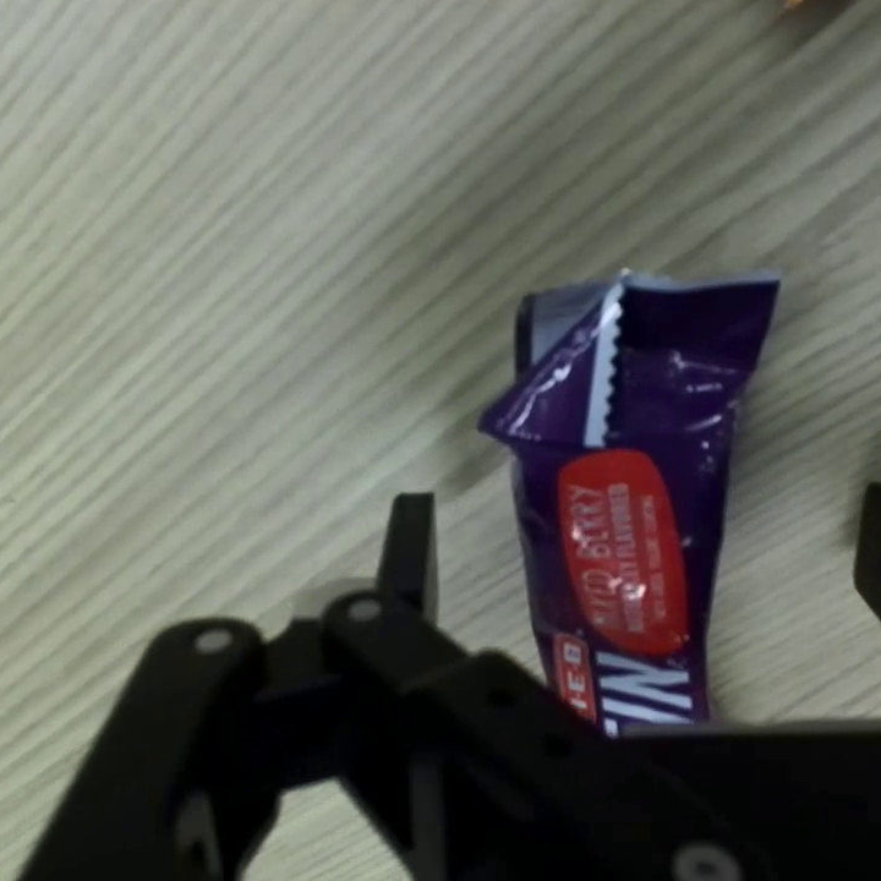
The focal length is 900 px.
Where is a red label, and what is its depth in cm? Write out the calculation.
Position in the image: (614, 505)
Endpoints: (568, 565), (680, 543)
Size in the image = √((680 - 568)² + (565 - 543)²) = 114 px
Physical size ≈ 1.9 cm
Distance = focal length · physical size / size in the image = 900 · 1.9 / 114 = 15.0 cm
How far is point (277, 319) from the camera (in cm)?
17.6
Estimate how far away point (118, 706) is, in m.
0.100
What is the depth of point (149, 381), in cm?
18.6
